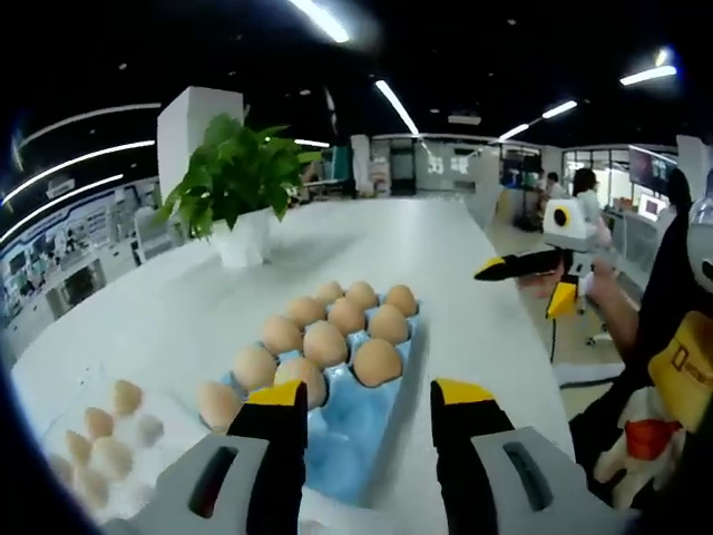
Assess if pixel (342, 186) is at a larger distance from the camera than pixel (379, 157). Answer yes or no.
No

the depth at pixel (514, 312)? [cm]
~28.8 cm

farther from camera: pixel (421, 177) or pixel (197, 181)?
Pixel (421, 177)

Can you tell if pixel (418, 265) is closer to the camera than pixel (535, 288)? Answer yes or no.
No

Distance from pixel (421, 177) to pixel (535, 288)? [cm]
~576.3 cm

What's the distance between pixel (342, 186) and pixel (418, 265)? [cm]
~128.4 cm

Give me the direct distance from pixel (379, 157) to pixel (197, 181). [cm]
~583.8 cm

